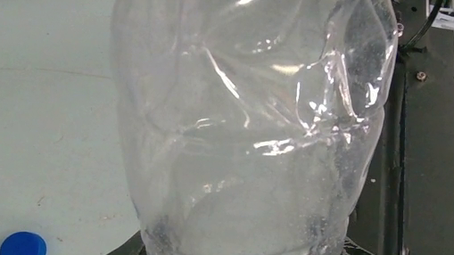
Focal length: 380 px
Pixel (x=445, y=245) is 0 mm above the tabletop.
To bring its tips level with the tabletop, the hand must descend 176 mm.
